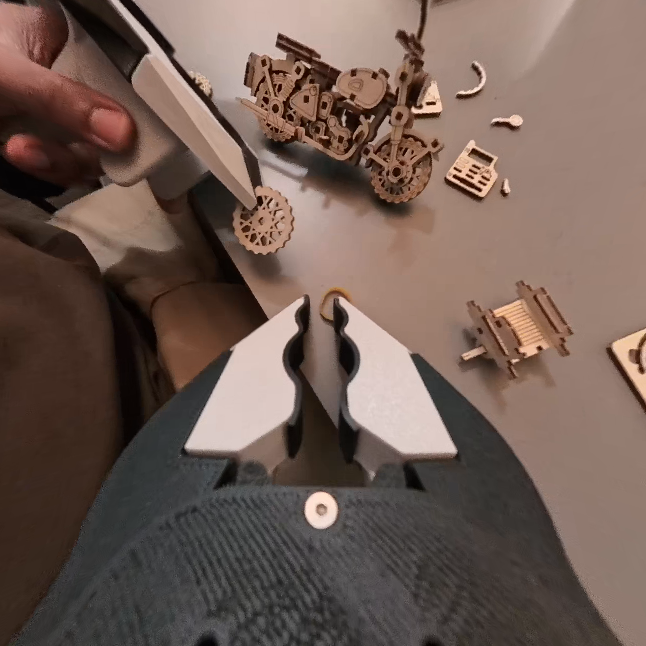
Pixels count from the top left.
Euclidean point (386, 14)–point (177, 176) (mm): 221
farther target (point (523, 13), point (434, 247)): point (523, 13)
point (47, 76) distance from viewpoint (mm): 113
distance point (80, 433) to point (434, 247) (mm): 215
